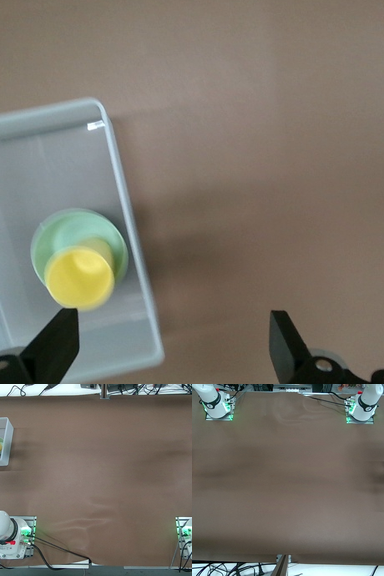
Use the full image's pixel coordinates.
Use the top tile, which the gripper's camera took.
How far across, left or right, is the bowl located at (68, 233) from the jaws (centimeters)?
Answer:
Left by 17.0 centimeters
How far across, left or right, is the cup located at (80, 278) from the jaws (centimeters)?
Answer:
Left by 13.6 centimeters
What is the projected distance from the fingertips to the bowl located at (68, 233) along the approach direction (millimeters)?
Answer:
Around 289 millimeters
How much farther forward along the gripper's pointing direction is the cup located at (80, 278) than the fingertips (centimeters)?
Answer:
Around 23.4 centimeters
